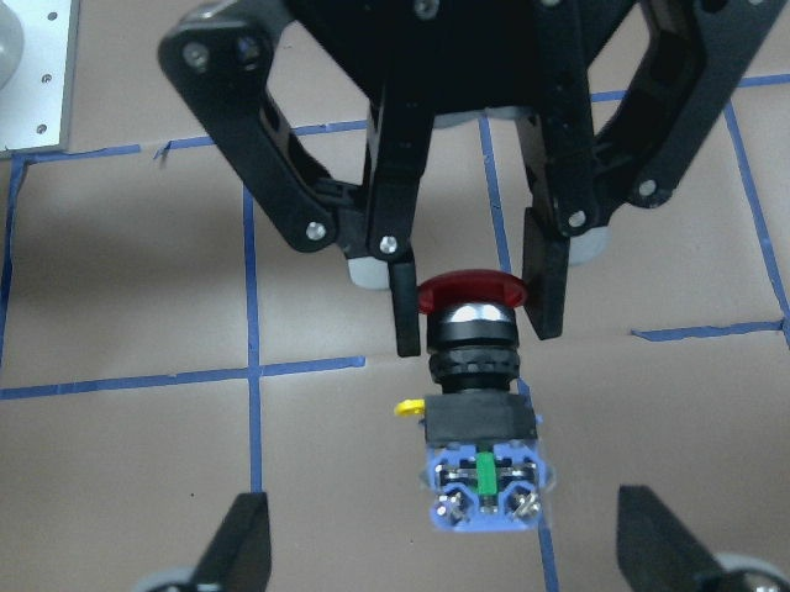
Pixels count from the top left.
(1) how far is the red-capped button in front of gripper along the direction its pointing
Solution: 18 millimetres.
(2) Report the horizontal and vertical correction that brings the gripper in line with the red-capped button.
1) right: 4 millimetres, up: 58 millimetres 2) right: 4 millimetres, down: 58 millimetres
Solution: 1
